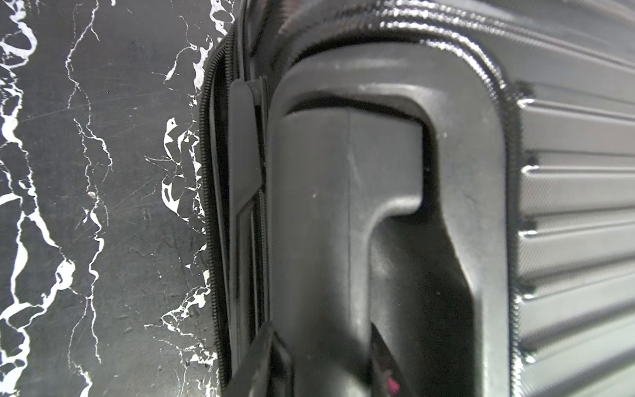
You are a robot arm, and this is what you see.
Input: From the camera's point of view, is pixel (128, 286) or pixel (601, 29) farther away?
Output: pixel (128, 286)
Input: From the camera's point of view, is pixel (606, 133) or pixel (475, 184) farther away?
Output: pixel (606, 133)
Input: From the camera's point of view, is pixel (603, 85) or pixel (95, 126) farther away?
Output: pixel (95, 126)
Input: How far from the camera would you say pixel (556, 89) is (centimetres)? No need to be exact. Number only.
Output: 9
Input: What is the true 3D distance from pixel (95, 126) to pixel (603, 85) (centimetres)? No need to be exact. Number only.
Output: 31
